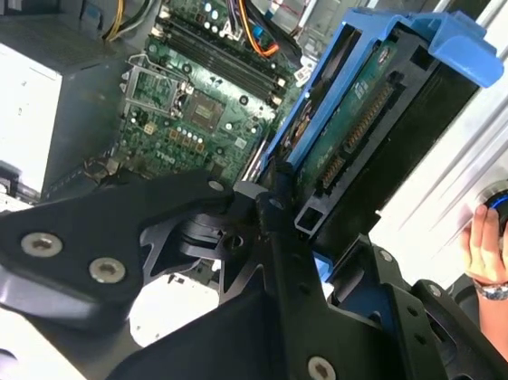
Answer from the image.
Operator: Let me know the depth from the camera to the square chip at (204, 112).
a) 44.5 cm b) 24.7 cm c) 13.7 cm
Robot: a)
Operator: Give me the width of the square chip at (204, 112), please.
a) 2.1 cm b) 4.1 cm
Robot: b)
